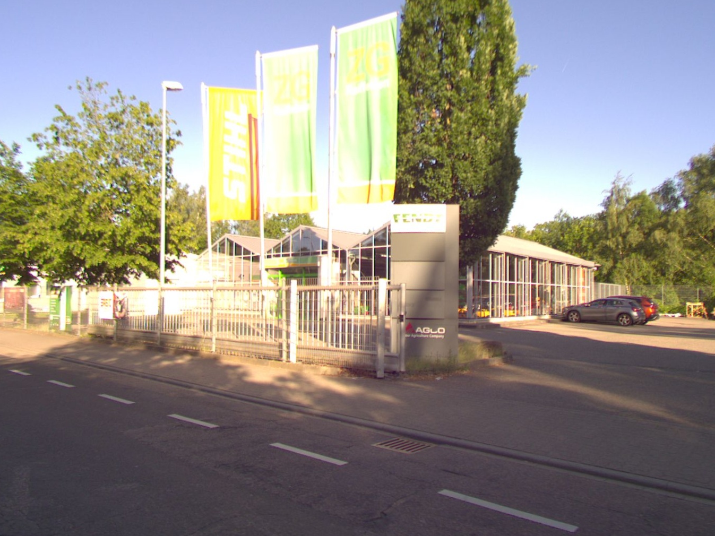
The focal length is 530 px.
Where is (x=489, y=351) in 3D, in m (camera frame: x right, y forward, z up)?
(3.07, 12.38, -1.88)

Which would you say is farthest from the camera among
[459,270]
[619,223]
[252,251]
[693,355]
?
[619,223]

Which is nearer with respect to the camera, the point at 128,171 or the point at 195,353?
the point at 195,353

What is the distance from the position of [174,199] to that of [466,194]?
36.6 ft

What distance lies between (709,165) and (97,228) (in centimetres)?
5269

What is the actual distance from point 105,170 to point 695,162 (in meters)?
53.2

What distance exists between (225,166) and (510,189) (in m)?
7.18

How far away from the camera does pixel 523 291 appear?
29.5 m

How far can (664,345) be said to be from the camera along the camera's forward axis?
15899mm

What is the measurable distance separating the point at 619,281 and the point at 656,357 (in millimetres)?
40981

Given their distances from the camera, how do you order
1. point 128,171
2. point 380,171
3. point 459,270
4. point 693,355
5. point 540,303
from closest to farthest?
point 380,171 < point 459,270 < point 693,355 < point 128,171 < point 540,303

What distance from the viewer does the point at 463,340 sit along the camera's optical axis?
12.0 meters

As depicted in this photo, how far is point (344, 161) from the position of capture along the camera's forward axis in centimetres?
1090

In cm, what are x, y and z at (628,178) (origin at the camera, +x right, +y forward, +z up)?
(2599, 5152, 839)

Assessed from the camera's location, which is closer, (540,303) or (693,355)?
(693,355)

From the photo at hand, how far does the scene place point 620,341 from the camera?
17.3 meters

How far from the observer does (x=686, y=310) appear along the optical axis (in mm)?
44296

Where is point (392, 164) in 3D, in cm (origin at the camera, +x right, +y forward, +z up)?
(66, 1023, 193)

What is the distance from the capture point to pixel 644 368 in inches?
427

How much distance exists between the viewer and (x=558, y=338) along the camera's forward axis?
18389 millimetres

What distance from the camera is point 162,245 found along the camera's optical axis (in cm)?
1711

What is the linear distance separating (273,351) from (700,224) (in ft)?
180

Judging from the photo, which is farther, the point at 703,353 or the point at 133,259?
the point at 133,259
